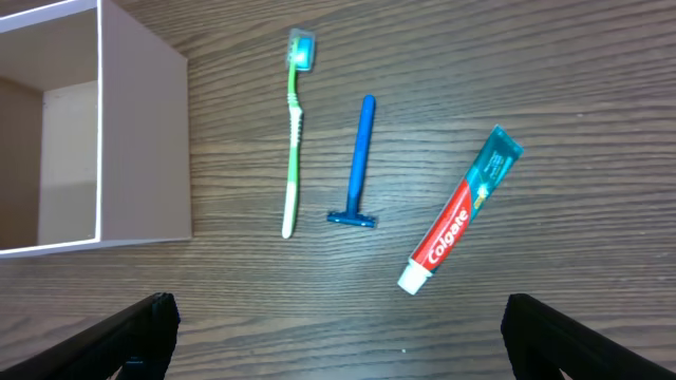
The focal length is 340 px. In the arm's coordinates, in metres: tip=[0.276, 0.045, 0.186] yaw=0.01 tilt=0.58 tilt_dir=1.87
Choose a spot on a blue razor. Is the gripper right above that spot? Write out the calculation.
Blue razor: pixel (351, 216)
Spot straight below the gripper: (378, 259)
Error right in the image ≈ -0.022 m
Error up in the image ≈ 0.035 m
Image right, in the arm's axes = (cos(yaw), sin(yaw)) = (cos(0.01), sin(0.01)) = (1.000, 0.010)
Image up, in the arm's axes = (-sin(yaw), cos(yaw)) = (-0.010, 1.000)
Move = error right · image right + error up · image up = -0.022 · (1.000, 0.010) + 0.035 · (-0.010, 1.000) = (-0.022, 0.035) m
Target = tip + move = (0.276, 0.045) + (-0.022, 0.035) = (0.254, 0.080) m
Length of the move = √((-0.022)² + 0.035²) = 0.041 m
Lined up (within 0.02 m)? 0.041 ≥ 0.02, so no
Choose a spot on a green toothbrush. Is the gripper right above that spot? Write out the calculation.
Green toothbrush: pixel (301, 45)
Spot straight below the gripper: (378, 259)
Error right in the image ≈ -0.068 m
Error up in the image ≈ 0.193 m
Image right, in the arm's axes = (cos(yaw), sin(yaw)) = (cos(0.01), sin(0.01)) = (1.000, 0.010)
Image up, in the arm's axes = (-sin(yaw), cos(yaw)) = (-0.010, 1.000)
Move = error right · image right + error up · image up = -0.068 · (1.000, 0.010) + 0.193 · (-0.010, 1.000) = (-0.070, 0.192) m
Target = tip + move = (0.276, 0.045) + (-0.070, 0.192) = (0.206, 0.237) m
Length of the move = √((-0.070)² + 0.192²) = 0.204 m
Lined up (within 0.02 m)? 0.204 ≥ 0.02, so no
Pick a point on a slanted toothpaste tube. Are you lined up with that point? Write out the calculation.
Slanted toothpaste tube: pixel (501, 152)
Spot straight below the gripper: (378, 259)
Error right in the image ≈ 0.097 m
Error up in the image ≈ 0.085 m
Image right, in the arm's axes = (cos(yaw), sin(yaw)) = (cos(0.01), sin(0.01)) = (1.000, 0.010)
Image up, in the arm's axes = (-sin(yaw), cos(yaw)) = (-0.010, 1.000)
Move = error right · image right + error up · image up = 0.097 · (1.000, 0.010) + 0.085 · (-0.010, 1.000) = (0.096, 0.086) m
Target = tip + move = (0.276, 0.045) + (0.096, 0.086) = (0.372, 0.131) m
Length of the move = √(0.096² + 0.086²) = 0.129 m
Lined up (within 0.02 m)? 0.129 ≥ 0.02, so no
